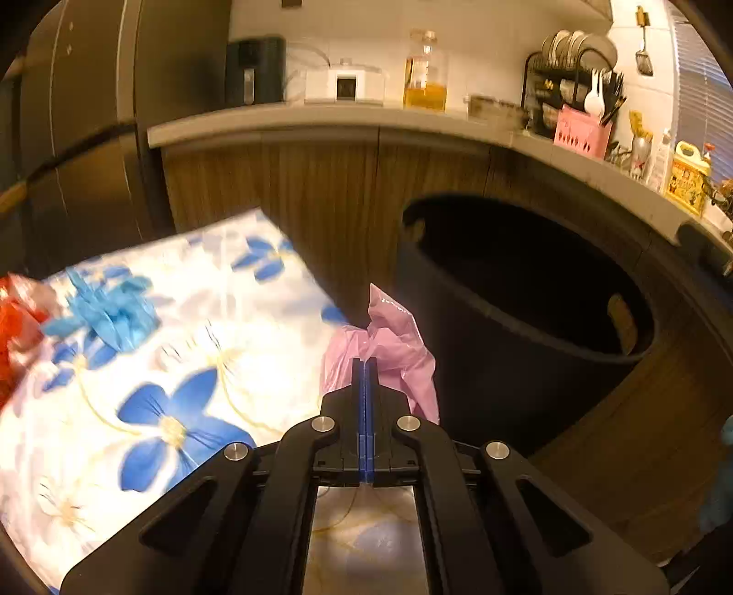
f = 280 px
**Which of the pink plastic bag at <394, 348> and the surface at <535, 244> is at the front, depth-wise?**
The pink plastic bag at <394, 348>.

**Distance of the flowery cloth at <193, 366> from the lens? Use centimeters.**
16.4 centimeters.

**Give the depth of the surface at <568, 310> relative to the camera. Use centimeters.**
25.1 centimeters.

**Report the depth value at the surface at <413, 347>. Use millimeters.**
133 millimeters.

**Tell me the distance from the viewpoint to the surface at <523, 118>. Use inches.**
30.7 inches.

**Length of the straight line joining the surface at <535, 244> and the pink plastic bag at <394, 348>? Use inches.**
9.4 inches.

